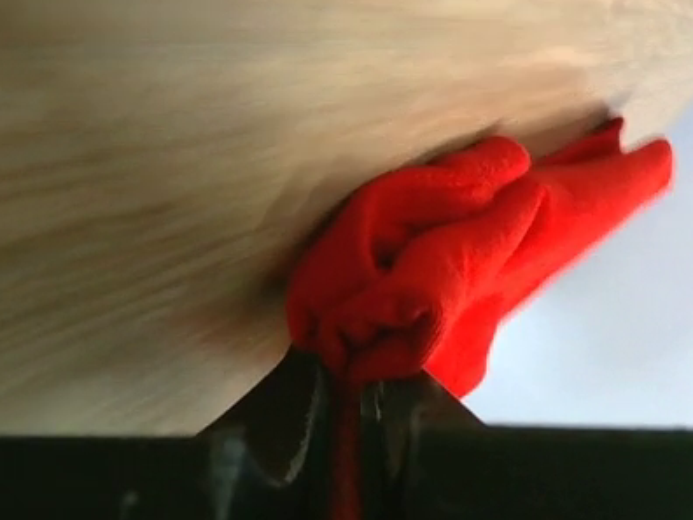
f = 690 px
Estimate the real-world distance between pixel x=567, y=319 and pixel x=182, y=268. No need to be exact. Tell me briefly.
0.80 m
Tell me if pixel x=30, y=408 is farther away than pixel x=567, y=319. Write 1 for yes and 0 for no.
0
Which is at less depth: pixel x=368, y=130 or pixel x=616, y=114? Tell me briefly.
Pixel x=368, y=130 is closer.
